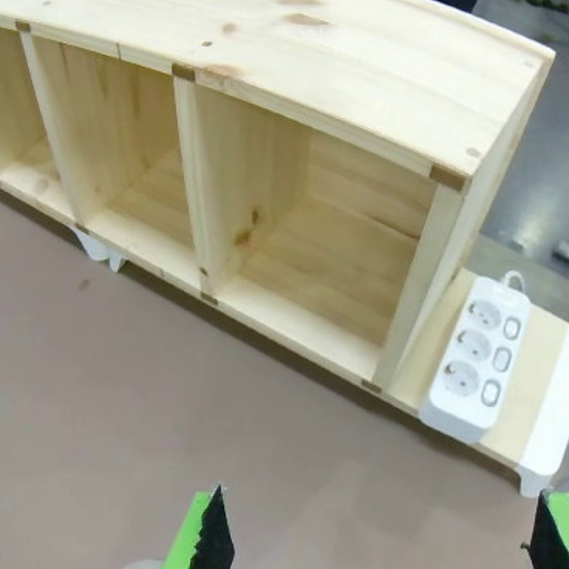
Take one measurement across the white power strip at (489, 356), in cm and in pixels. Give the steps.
Physical span ≈ 7.0 cm
Edge pixels: (450, 340), (514, 367)
Span in the image = √((514 - 450)² + (367 - 340)²) = 69 px
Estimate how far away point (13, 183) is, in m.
0.603
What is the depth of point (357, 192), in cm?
60.3
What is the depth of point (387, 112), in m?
0.321
